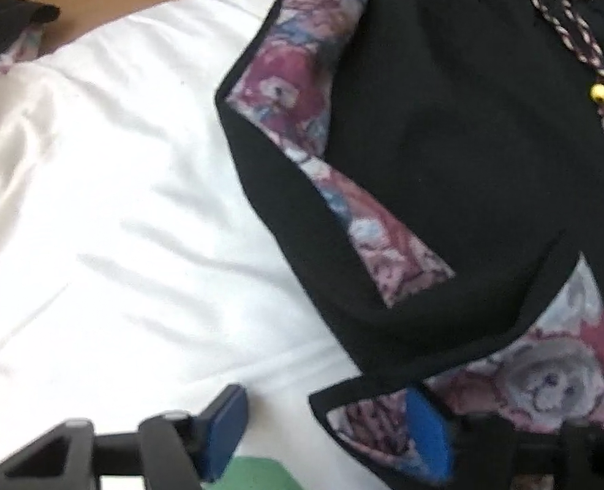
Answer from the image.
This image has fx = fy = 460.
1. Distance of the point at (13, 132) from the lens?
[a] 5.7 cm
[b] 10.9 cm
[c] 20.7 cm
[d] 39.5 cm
[c]
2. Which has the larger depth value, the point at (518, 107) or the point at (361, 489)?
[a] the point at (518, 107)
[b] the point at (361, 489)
[a]
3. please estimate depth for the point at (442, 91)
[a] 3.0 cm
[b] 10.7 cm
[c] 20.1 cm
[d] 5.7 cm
[c]
